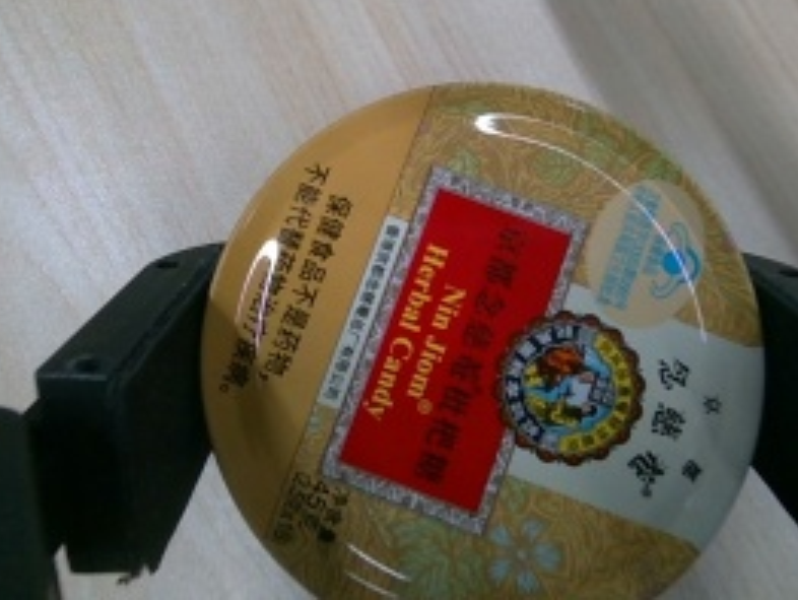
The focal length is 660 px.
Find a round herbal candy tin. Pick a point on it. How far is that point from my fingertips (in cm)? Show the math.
Where the fingertips would meet: at (453, 272), depth: about 11.2 cm
Round herbal candy tin: at (485, 327), depth: about 7.1 cm
Ahead = object depth - fingertip depth = 7.1 - 11.2 = -4.1 cm
Right of the fingertips: about 0.0 cm
Down from the fingertips: about 0.4 cm
Straight-line distance = sqrt(ahead^2 + right^2 + down^2) = sqrt((-4.1)^2 + 0.0^2 + 0.4^2) = 4.1 cm
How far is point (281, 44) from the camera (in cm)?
12.2
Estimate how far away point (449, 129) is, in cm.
7.4
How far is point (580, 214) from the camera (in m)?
0.073
